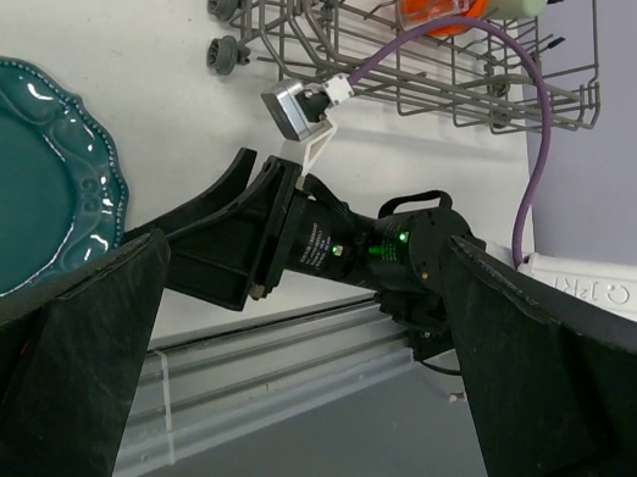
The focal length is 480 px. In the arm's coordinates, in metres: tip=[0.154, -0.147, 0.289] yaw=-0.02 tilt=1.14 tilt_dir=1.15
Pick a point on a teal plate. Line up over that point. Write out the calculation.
Teal plate: at (31, 189)
Spot straight below the gripper: (78, 238)
Gap right in the image ~ -0.033 m
Gap up in the image ~ 0.034 m
Image right, in the arm's axes = (cos(yaw), sin(yaw)) = (cos(-0.02), sin(-0.02)) = (1.000, -0.020)
Image up, in the arm's axes = (-sin(yaw), cos(yaw)) = (0.020, 1.000)
Move = gap right * image right + gap up * image up = -0.033 * (1.000, -0.020) + 0.034 * (0.020, 1.000) = (-0.032, 0.035) m
Target = tip + move = (0.154, -0.147) + (-0.032, 0.035) = (0.122, -0.112) m
Length of the move = sqrt((-0.032)**2 + 0.035**2) = 0.047 m
Lined up before the move (within 0.02 m)? 0.047 >= 0.02, so no
